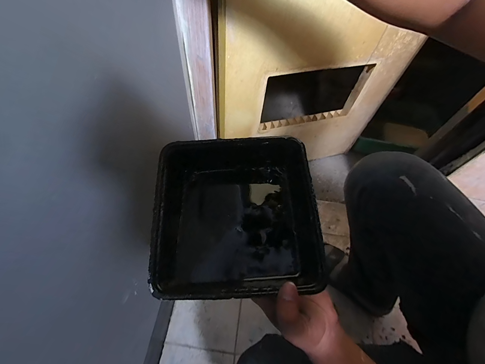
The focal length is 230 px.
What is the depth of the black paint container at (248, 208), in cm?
30.2
